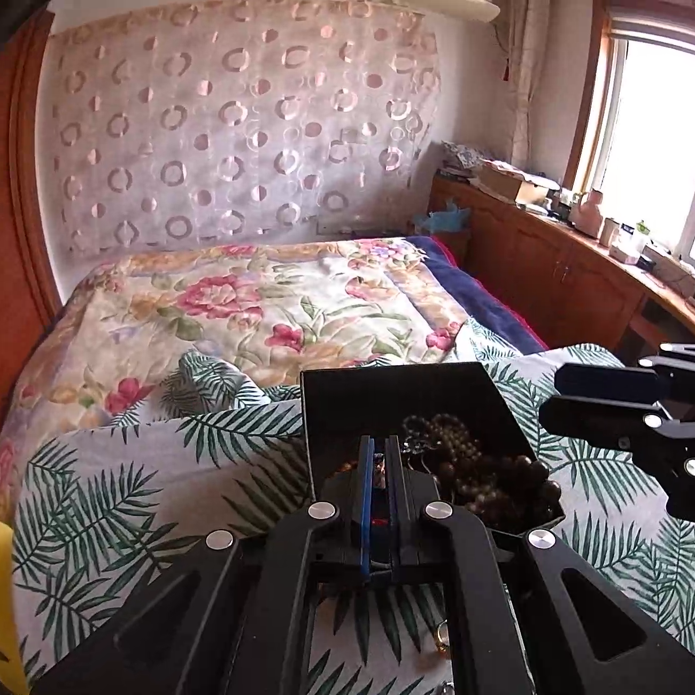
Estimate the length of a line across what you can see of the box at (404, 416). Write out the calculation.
Physical size ≈ 13.3 cm
Edge pixels: (304, 435), (502, 399)
Apparent size = √((502 − 304)² + (435 − 399)²) = 201 px
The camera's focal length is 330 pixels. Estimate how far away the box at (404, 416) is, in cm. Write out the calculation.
Depth = focal length × physical size ÷ apparent size = 330 × 13.3 ÷ 201 = 21.8 cm
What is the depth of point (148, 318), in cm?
73.5
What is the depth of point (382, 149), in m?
1.658
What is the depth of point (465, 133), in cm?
175.0
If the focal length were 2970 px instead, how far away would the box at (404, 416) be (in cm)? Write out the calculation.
Depth = focal length × physical size ÷ apparent size = 2970 × 13.3 ÷ 201 = 196.5 cm
